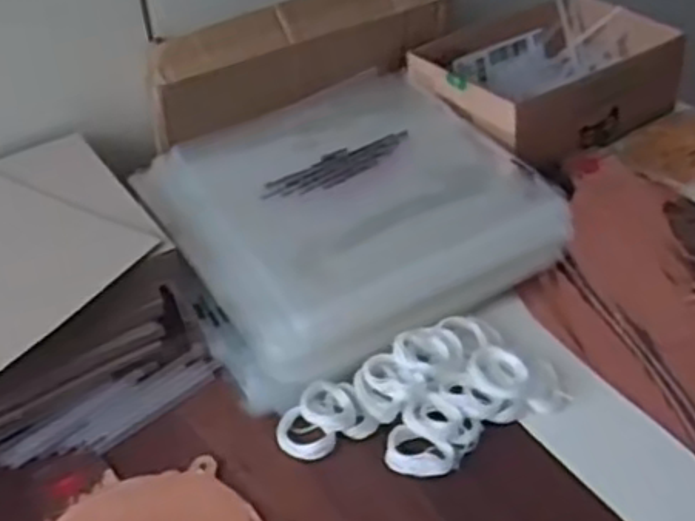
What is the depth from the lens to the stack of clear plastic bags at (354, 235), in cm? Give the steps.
Opposite edges: (215, 352), (544, 176)
Physical size parallel to the image plane ~ 25.8 cm
Size in the image = sqrt((544 - 215)**2 + (352 - 176)**2) = 373 px
Focal length ~ 900 px
Depth = focal length * physical size / size in the image = 900 * 25.8 / 373 = 62.3 cm
